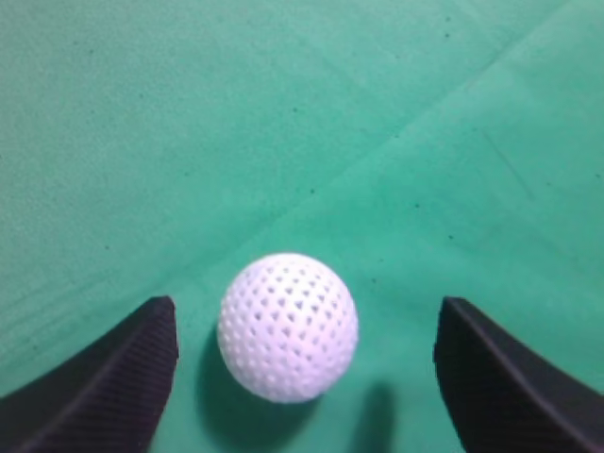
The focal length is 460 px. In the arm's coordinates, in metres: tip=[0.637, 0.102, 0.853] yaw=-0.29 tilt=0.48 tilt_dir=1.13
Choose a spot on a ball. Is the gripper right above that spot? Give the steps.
Ball: at (288, 327)
Where the gripper would land: (311, 332)
Offset right in the picture ≈ -0.006 m
Offset up in the picture ≈ 0.001 m
Picture right, in the arm's axes = (cos(yaw), sin(yaw)) = (cos(-0.29), sin(-0.29)) = (0.958, -0.286)
Picture up, in the arm's axes = (-sin(yaw), cos(yaw)) = (0.286, 0.958)
Move = offset right × picture right + offset up × picture up = -0.006 × (0.958, -0.286) + 0.001 × (0.286, 0.958) = (-0.005, 0.003) m
Target = tip + move = (0.637, 0.102) + (-0.005, 0.003) = (0.632, 0.105) m
Distance to move = √((-0.005)² + 0.003²) = 0.006 m
Lined up (within 0.02 m)? 0.006 < 0.02, so yes
